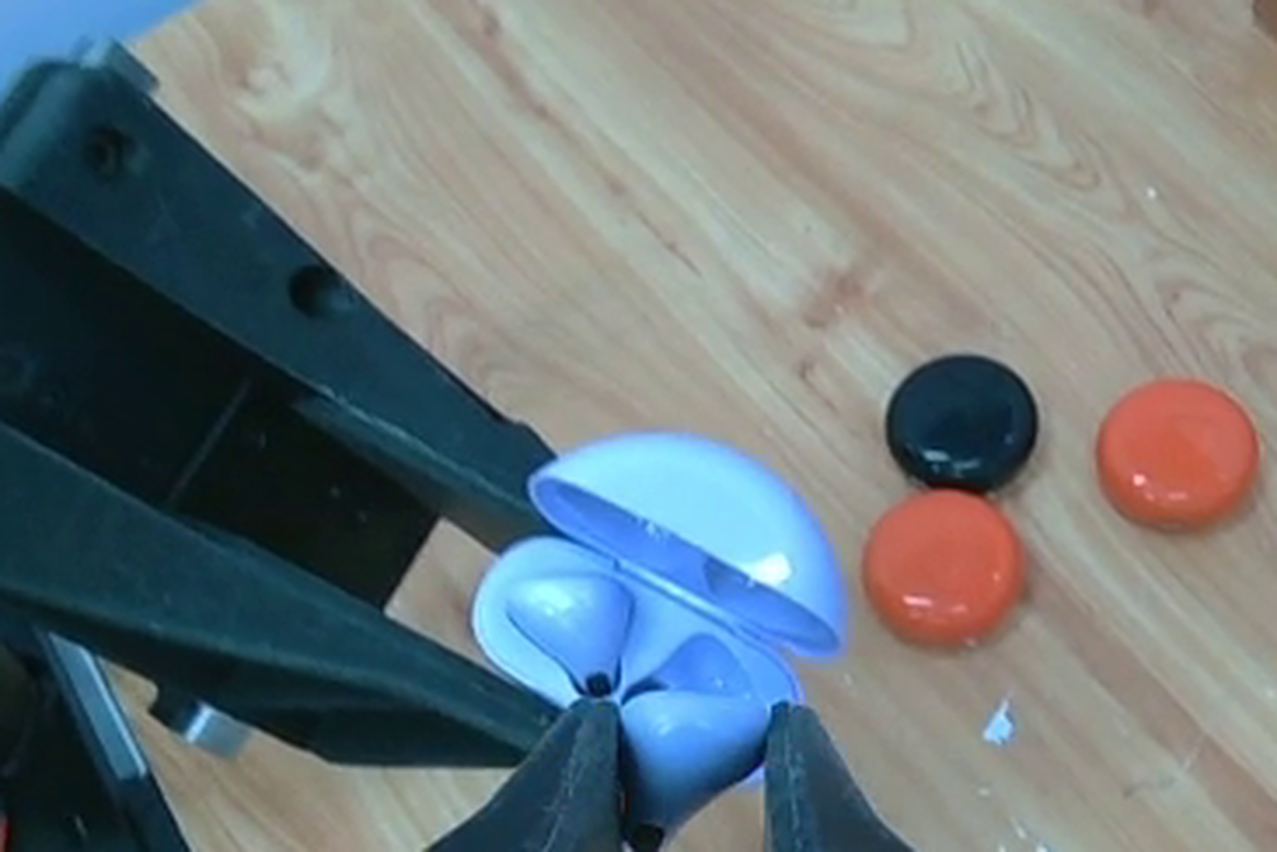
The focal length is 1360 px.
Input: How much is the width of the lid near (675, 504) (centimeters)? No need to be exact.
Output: 2 cm
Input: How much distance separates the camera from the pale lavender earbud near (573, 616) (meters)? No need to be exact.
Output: 0.18 m
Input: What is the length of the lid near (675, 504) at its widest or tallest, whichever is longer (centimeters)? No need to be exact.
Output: 4 cm
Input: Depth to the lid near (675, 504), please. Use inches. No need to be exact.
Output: 7 in
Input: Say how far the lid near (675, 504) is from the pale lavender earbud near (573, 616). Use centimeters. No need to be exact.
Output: 2 cm
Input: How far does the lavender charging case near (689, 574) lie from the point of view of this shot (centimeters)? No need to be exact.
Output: 18 cm
